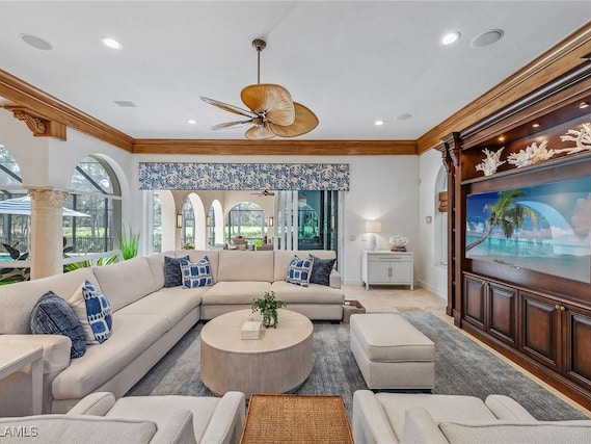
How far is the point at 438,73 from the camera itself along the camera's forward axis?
3086 mm

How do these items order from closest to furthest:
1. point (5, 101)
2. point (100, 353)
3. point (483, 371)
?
1. point (100, 353)
2. point (483, 371)
3. point (5, 101)

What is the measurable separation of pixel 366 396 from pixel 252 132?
2.48 metres

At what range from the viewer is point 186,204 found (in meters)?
8.99

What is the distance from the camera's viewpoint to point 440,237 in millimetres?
5350

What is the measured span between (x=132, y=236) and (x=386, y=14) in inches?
222

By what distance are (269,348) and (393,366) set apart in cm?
96

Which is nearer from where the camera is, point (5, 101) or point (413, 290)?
point (5, 101)

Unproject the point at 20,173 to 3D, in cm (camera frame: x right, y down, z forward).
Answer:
(-371, -66, 396)

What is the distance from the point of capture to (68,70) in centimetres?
310

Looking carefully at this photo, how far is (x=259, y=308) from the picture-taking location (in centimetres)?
267

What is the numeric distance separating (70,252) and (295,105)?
4.53m

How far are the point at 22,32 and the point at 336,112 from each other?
11.2 ft

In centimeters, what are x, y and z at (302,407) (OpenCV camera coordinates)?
(3, 87, 136)

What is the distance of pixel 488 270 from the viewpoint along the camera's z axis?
3.53 m

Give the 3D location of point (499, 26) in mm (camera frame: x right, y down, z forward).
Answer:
(1622, -1555, 2300)

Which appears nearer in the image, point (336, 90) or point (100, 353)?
point (100, 353)

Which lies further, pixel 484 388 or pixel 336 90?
pixel 336 90

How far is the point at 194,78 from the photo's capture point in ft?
10.7

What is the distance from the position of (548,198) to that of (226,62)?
3.25 meters

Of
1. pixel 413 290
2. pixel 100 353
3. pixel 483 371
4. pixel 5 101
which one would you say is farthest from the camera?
pixel 413 290

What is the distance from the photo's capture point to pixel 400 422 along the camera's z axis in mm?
1310

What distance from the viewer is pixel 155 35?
97.3 inches
